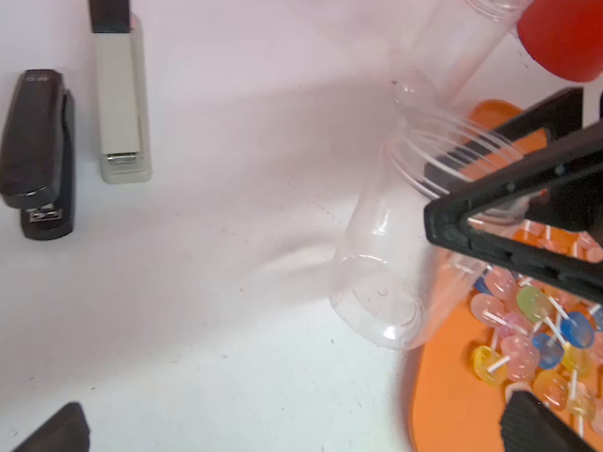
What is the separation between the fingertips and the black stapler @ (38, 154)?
That's about 8.0 inches.
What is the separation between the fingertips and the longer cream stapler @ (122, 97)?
That's about 8.8 inches.
